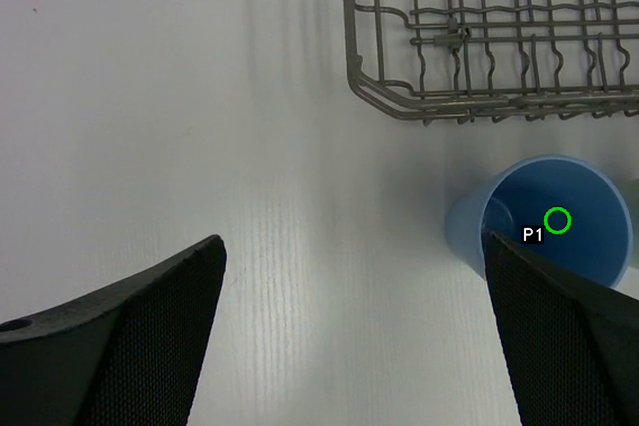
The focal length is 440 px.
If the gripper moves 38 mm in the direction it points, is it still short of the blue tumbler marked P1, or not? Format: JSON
{"value": true}
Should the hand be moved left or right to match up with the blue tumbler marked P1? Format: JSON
{"value": "right"}
